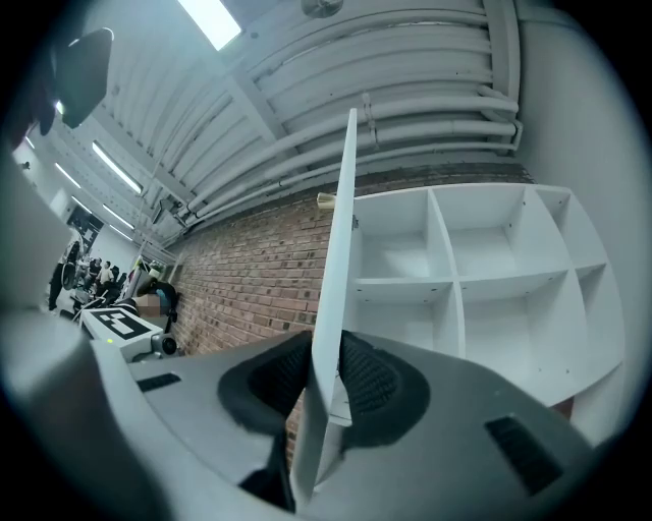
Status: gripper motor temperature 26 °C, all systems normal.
**how far away is the spot seen at (341, 254) from the camera in this shot**
11.2 cm.

**Find which of the surface at (238, 328) and the surface at (191, 282) lies farther from the camera.**
The surface at (191, 282).

**How far is the surface at (238, 328) away from the spot seen at (341, 254)?**
101.7 cm.

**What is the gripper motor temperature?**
The gripper motor temperature is 26 °C.

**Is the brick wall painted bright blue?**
No, the bricks are a reddish-brown colour.

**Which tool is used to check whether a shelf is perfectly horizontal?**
A spirit level

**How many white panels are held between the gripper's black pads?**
There is one white panel between the pads.

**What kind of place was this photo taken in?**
It was taken indoors, in a large room with a brick wall and white pipes along the ceiling.

